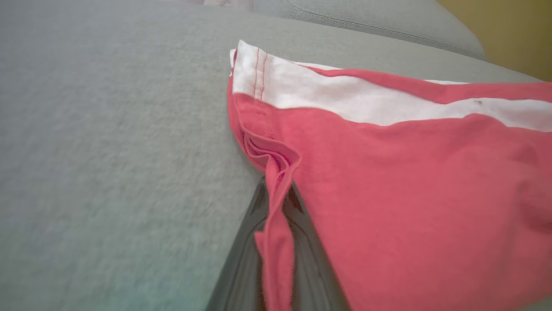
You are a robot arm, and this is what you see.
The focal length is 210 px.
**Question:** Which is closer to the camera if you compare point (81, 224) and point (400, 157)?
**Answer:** point (81, 224)

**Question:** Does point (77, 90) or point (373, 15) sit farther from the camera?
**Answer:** point (373, 15)

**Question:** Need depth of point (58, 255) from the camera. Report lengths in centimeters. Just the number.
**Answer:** 7.1

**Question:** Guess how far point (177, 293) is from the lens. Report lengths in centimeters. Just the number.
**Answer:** 7.3

